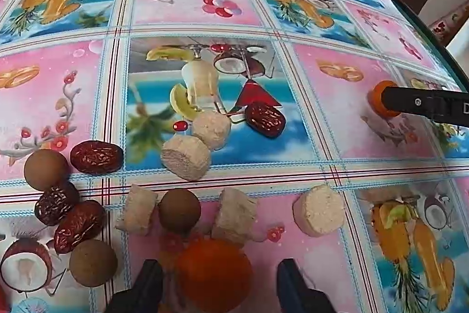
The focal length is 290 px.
### To crop this photo so the orange at (213, 271) stays in but the round brown fruit at (93, 263) is cut off, which side should I trim from, left or right?
Options: right | left
left

### With image x growing to the right, if the target is the round brown fruit at (93, 263) and the gripper is at the orange at (213, 271), is the error (target x minus gripper x) negative or positive?
Options: positive | negative
negative

